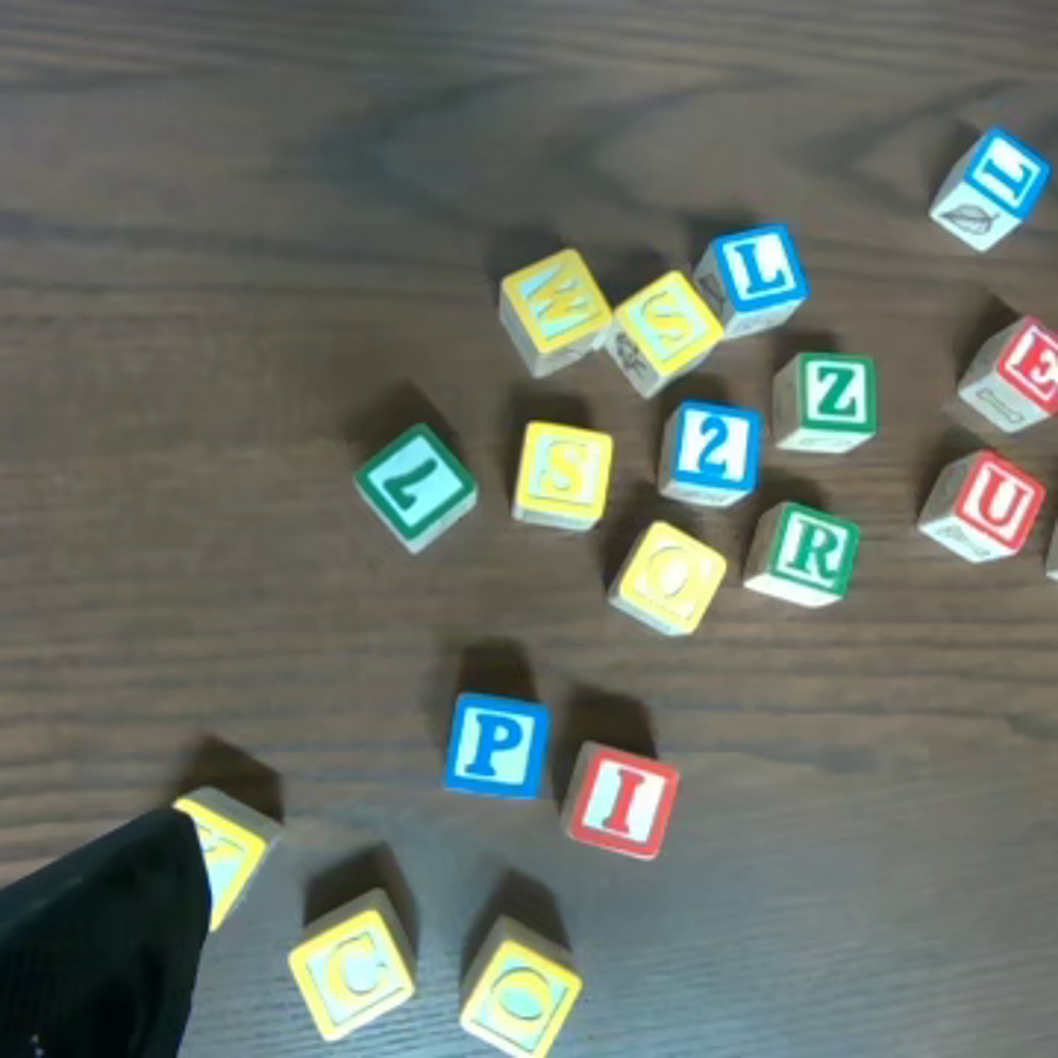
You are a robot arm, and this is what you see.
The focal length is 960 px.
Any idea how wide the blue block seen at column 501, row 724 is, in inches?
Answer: approximately 1.2 inches
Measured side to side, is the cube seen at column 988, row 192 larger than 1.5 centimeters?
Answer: yes
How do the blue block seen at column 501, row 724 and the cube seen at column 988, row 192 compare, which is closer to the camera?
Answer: the blue block
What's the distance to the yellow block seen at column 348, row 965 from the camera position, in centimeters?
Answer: approximately 29.1 centimeters
